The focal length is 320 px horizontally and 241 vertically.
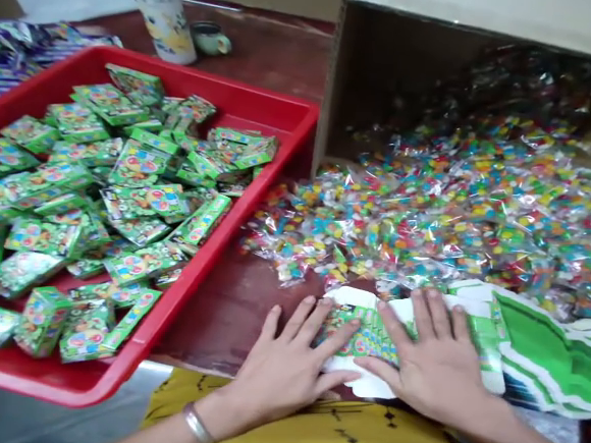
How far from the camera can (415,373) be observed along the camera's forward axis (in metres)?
0.275

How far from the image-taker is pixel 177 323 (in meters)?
0.344

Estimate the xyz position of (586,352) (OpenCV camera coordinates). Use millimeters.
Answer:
(321, 190, 292)

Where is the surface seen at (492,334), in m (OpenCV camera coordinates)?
(0.215, 0.163, 0.306)

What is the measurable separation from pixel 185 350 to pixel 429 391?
9.78 inches

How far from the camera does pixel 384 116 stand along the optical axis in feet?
1.742

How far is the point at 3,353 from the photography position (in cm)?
30.9

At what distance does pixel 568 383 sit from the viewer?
0.273m

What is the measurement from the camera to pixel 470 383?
25.3 centimetres

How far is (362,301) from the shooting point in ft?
1.200

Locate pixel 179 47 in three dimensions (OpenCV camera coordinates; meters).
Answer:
(-0.158, -0.321, 0.532)

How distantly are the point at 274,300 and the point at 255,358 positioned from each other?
8.5cm

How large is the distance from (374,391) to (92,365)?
28.3 centimetres

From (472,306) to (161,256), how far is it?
353 mm

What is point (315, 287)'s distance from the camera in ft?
1.239

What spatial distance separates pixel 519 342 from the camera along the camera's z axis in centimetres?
29.7

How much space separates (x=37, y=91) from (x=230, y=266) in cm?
34.5

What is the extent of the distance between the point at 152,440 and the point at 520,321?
386mm
